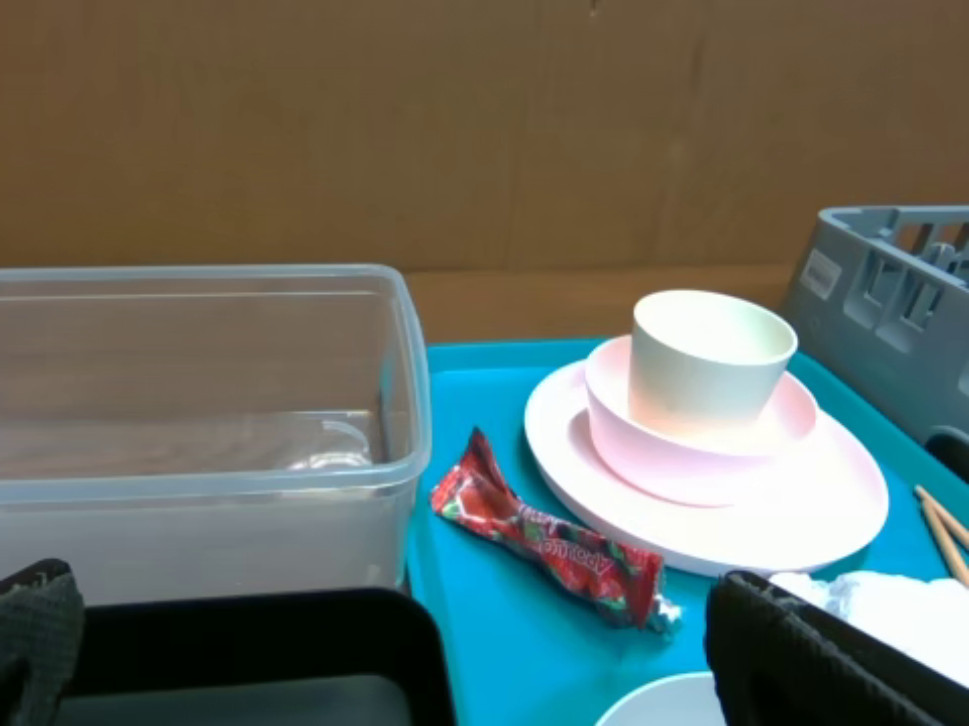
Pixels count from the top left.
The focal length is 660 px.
- Horizontal alignment with the teal tray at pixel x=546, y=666 requires moving which way, left or right?
- Right
- Horizontal alignment with the dish rack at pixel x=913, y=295 requires moving which way, left or right?
- Right
- Horizontal alignment with the red wrapper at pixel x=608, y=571 requires moving which way, left or right?
- Right
- Horizontal alignment with the white napkin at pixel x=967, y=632 requires moving which way, left or right?
- Right
- Where does the teal tray lie vertically with respect to the gripper's line of approach, according to the wrist camera?
- 15.4 centimeters down
- At what distance from the camera does the white napkin appear?
- Around 23.9 centimeters
